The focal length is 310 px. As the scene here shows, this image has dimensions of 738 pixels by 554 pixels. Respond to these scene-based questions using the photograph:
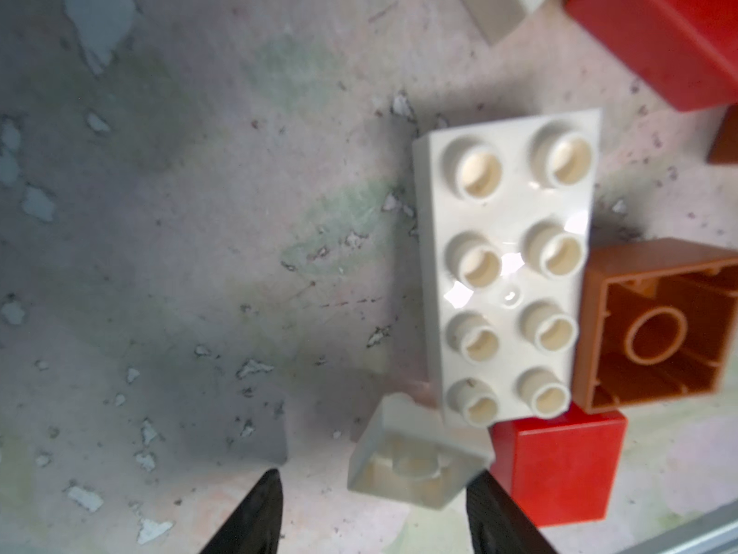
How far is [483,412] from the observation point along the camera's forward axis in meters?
0.072

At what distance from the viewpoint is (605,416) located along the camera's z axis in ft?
0.270

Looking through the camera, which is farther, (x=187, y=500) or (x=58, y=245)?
(x=187, y=500)

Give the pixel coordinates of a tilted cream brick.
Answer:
[414,456]

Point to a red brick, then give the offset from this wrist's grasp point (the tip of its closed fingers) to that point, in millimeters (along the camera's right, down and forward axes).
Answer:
(561, 470), offset (55, -6, -5)

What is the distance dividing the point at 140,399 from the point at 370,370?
2.72 inches

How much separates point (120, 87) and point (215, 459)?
0.320 feet

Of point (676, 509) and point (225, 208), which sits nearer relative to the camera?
point (225, 208)

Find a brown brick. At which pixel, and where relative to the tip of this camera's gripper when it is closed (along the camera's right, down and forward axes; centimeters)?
(661,326), offset (6.6, -4.8, -2.1)

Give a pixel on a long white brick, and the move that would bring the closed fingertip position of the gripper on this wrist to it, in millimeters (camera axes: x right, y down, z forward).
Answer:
(508, 258), offset (28, -61, -27)

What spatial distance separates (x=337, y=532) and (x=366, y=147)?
4.84 inches

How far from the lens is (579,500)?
3.49 inches

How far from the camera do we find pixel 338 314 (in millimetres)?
86

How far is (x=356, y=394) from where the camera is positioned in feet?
0.307

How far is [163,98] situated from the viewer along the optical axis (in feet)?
0.233

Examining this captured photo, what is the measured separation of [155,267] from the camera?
8.1 centimetres

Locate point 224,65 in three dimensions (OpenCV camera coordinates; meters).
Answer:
(-0.031, -0.042, 0.070)

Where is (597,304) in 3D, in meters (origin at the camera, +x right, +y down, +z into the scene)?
(0.047, 0.005, 0.063)

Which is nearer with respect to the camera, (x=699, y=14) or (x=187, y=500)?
(x=699, y=14)

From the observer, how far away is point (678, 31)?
0.189ft
